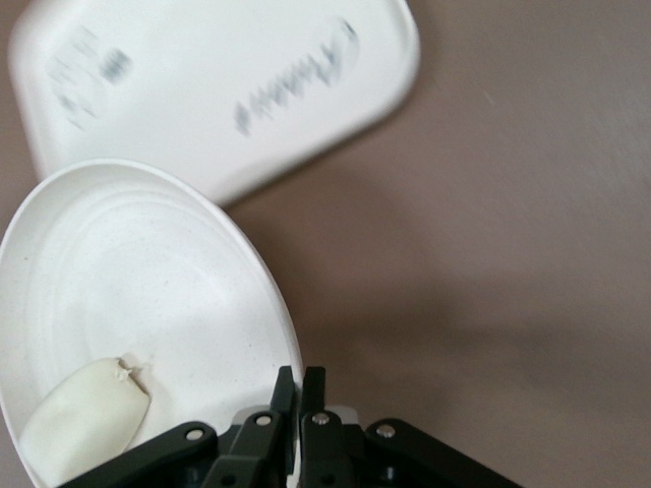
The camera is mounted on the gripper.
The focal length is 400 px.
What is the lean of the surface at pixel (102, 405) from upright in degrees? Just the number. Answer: 37
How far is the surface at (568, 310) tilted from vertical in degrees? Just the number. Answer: 90
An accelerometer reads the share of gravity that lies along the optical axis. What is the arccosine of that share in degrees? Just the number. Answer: 28
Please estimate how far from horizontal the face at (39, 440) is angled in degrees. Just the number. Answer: 37
